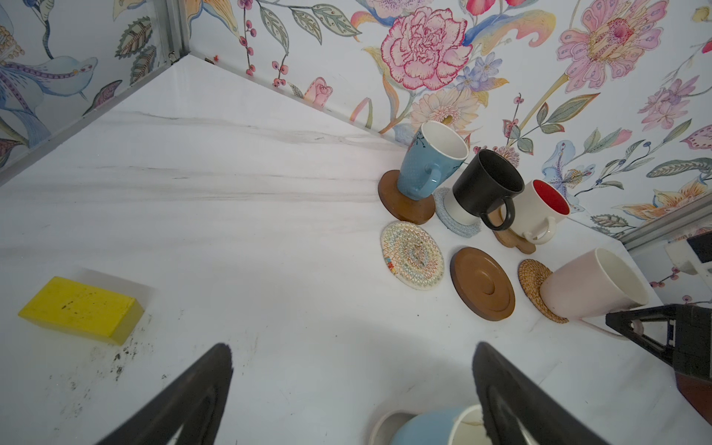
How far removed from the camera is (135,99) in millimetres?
352

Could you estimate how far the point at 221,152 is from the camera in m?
0.355

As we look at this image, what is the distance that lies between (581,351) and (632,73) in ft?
1.532

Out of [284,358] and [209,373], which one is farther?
[284,358]

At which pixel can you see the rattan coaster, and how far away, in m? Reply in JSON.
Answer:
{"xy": [533, 285], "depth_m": 0.429}

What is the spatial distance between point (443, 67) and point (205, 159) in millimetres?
440

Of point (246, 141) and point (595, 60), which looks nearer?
point (246, 141)

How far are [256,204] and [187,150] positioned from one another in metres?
0.117

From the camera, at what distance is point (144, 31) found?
1.379 feet

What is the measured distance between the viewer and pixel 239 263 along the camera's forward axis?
0.913ft

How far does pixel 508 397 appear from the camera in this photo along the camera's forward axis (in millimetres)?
75

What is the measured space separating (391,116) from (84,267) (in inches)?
20.52

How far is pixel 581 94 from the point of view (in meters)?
0.483

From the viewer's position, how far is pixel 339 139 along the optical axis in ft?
1.545

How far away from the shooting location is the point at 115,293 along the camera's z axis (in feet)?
0.659

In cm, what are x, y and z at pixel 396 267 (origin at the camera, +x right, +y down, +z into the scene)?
(6.0, 6.5, 34.4)

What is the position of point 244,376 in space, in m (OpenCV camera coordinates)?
(-0.097, 0.134, 0.224)
